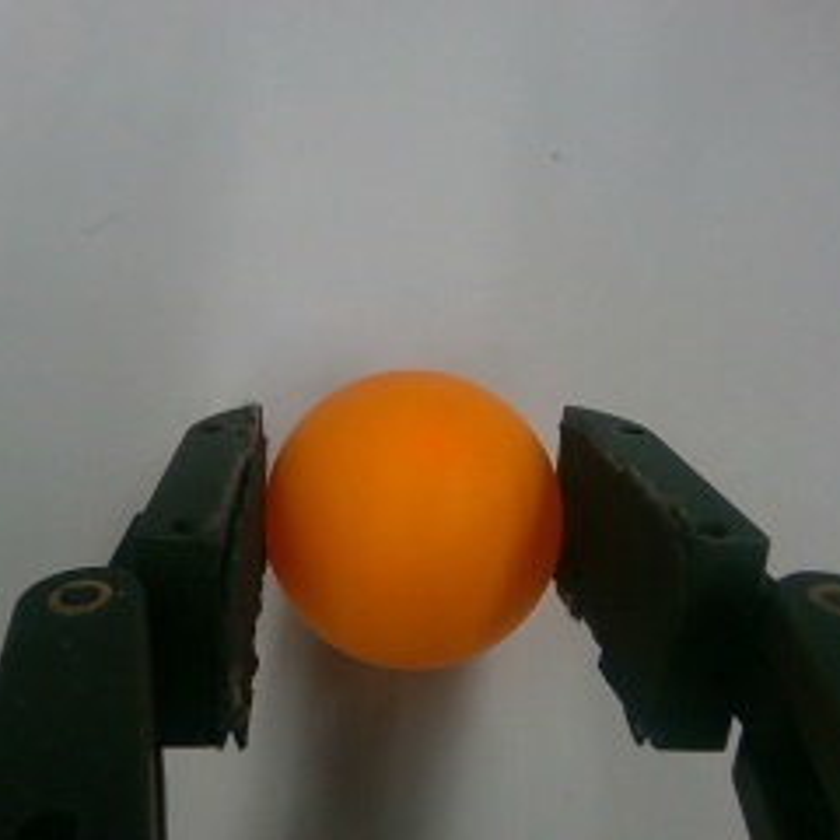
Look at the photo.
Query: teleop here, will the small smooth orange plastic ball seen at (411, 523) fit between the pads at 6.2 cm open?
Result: Yes.
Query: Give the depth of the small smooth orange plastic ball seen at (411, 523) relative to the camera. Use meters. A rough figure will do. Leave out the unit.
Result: 0.08
